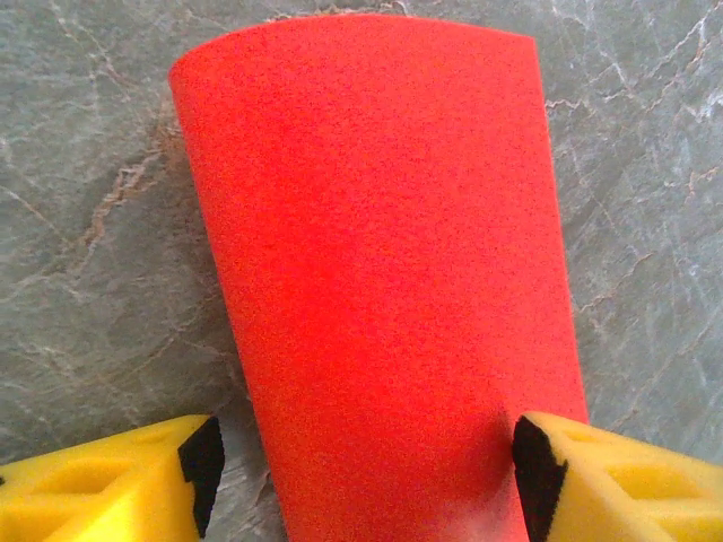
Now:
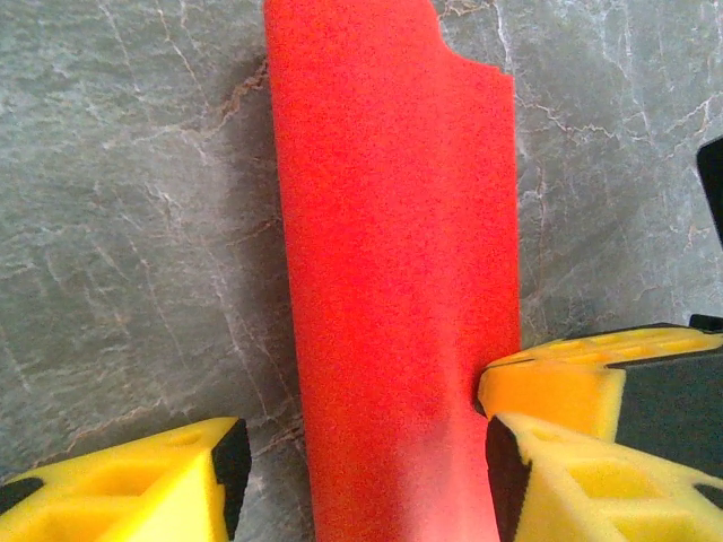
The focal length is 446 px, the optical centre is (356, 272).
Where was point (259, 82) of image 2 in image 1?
[120, 196]
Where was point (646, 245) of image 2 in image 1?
[636, 213]
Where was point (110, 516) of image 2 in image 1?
on the gripper
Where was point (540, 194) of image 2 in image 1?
hidden
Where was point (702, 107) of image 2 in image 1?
[695, 31]
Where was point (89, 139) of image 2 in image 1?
out of view
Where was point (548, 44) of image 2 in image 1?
[478, 25]
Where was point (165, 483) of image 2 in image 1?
on the gripper
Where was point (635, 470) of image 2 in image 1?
on the gripper
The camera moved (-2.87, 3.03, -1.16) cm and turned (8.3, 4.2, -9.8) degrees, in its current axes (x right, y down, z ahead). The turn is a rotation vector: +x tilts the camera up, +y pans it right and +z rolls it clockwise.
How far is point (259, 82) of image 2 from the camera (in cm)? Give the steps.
In image 1: (120, 196)
Lens distortion: small
Corrected for the turn = (120, 196) rotated by (-8.3, -4.2, 9.8) degrees = (94, 217)
Shift in x = 94 - 259 = -165 px
Pixels from centre = 94 - 356 = -262 px
Depth = (focal length * move right - pixels from centre * move ahead) / shift = (446 * (-2.87) - (-262) * (-1.16)) / (-165) = (-1280.02 - 303.92) / (-165) = -1583.94 / (-165) = 9.6 cm
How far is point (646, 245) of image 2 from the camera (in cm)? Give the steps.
In image 1: (636, 213)
Lens distortion: small
Corrected for the turn = (636, 213) rotated by (-8.3, -4.2, 9.8) degrees = (592, 322)
Shift in y = 322 - 245 = 77 px
Pixels from centre = 322 - 272 = 50 px
Depth = (focal length * move down - pixels from centre * move ahead) / shift = (446 * 3.03 - 50 * (-1.16)) / 77 = (1351.38 - (-58)) / 77 = 1409.38 / 77 = 18.3 cm
